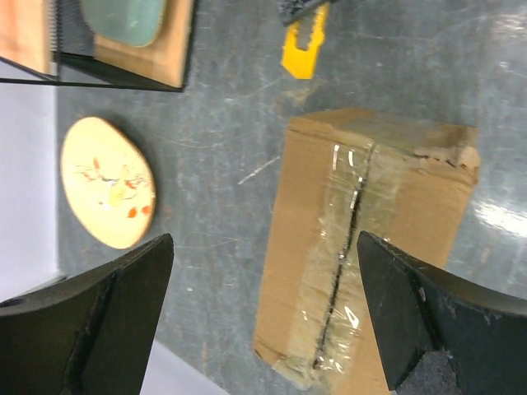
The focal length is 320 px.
[request] If the round wooden disc slid straight away from the gripper, which way would it move across this image, right or left?
A. right B. left
[reply] B
[request] Moving the box seen at (394, 177) away from the photo's centre by pulling: which side is the puller on, right or left?
A. left B. right
[reply] B
